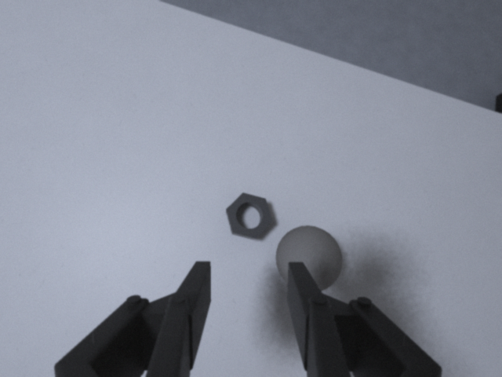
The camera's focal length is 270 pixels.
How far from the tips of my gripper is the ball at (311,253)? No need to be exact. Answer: ~9cm
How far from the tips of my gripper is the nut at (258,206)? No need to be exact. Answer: ~13cm
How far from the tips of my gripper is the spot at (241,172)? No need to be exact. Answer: ~16cm
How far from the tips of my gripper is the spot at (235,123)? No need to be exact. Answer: ~20cm
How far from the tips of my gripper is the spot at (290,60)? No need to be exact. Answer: ~28cm
